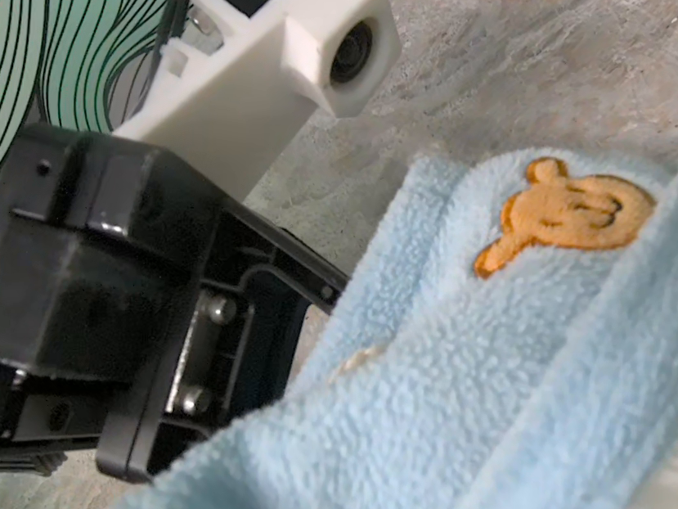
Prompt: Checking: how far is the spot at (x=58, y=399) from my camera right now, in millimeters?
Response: around 132mm

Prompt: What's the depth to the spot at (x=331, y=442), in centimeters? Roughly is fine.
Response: around 8cm

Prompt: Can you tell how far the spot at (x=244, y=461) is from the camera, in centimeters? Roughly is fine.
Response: around 9cm

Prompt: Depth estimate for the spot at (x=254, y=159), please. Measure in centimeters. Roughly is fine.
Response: around 18cm

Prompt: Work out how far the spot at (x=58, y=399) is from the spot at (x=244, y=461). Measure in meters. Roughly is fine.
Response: around 0.06m

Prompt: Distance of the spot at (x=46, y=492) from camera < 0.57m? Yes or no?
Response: yes

